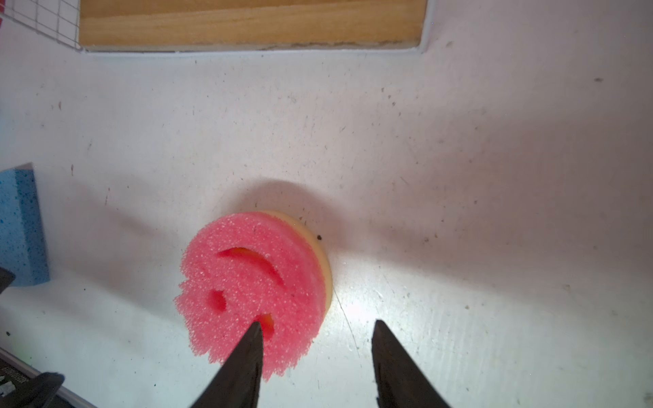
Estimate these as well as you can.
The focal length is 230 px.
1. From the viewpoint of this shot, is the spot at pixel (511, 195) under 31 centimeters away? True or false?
true
